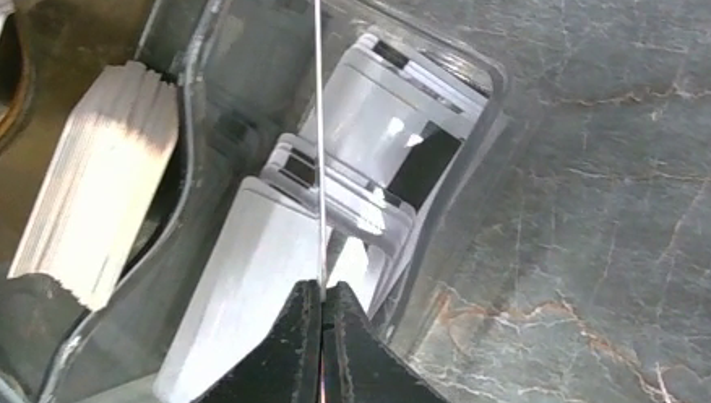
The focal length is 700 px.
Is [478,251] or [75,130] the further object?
[478,251]

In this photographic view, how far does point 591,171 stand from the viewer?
0.20m

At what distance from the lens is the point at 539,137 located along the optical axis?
0.687ft

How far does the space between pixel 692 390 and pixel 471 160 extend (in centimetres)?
8.9

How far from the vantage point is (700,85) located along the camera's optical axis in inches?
7.52

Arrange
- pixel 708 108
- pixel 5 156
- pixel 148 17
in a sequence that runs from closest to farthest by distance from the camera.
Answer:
1. pixel 708 108
2. pixel 5 156
3. pixel 148 17

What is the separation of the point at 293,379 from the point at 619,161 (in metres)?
0.14

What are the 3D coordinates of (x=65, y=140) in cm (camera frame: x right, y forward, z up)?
(-8.1, 19.3, 1.7)

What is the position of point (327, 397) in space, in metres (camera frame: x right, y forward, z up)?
(-0.004, 0.088, -0.025)

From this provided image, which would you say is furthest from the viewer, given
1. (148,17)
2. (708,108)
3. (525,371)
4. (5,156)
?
(148,17)

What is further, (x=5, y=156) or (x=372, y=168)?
(x=5, y=156)

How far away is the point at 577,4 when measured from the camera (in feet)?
0.67

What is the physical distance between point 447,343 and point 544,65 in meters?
0.09

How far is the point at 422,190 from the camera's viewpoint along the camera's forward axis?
213mm

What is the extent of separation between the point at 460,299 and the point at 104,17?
16.6 cm

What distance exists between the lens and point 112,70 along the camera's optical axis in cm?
25.6

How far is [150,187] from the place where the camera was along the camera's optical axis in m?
0.19

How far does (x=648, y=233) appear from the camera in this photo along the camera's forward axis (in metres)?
0.20

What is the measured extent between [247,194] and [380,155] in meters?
0.04

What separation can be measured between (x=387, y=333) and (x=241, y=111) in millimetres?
85

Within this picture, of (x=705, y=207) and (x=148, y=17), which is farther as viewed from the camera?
(x=148, y=17)

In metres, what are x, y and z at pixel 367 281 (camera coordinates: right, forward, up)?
(0.003, 0.208, -0.024)

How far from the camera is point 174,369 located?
23.8cm
